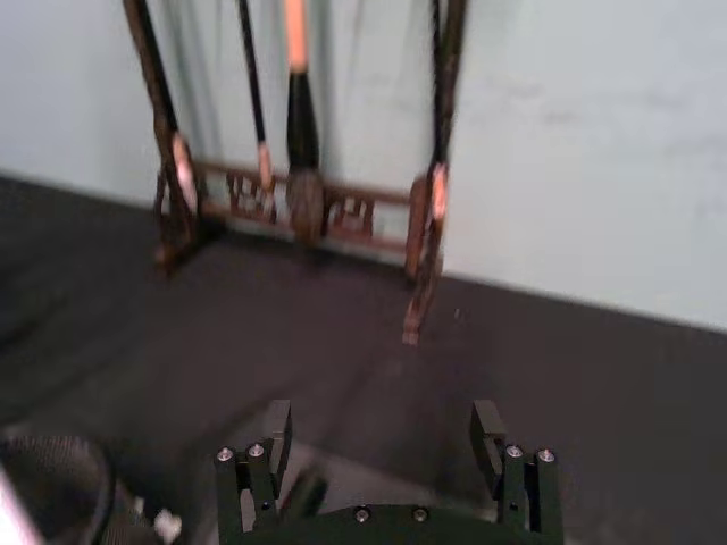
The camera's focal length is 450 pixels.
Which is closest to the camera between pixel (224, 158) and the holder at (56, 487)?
The holder at (56, 487).

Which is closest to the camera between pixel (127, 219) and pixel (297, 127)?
Pixel (297, 127).

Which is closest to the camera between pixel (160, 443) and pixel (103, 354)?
Pixel (160, 443).

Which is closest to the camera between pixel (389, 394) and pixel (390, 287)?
Pixel (389, 394).

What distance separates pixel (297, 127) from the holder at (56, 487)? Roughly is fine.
26 cm.

